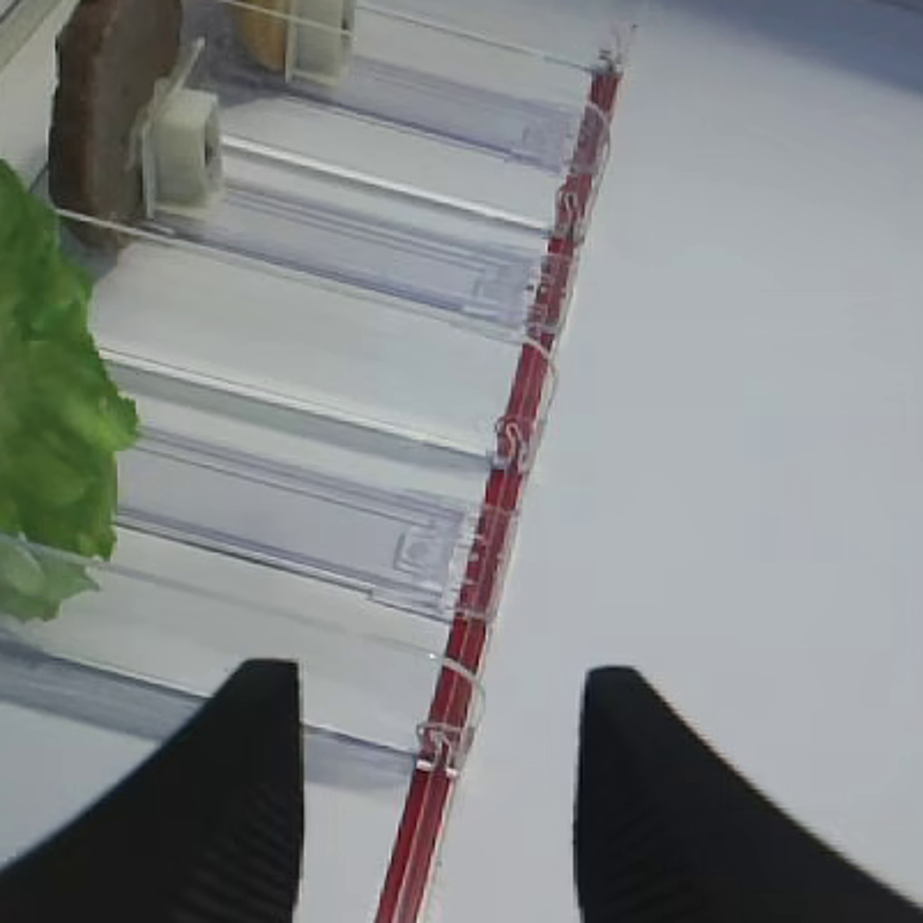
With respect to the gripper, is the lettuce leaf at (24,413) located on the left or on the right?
I'm going with left.
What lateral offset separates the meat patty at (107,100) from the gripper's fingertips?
From here, 9.9cm left.
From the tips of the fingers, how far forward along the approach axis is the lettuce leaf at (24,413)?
Roughly 14.8cm ahead of the tips.
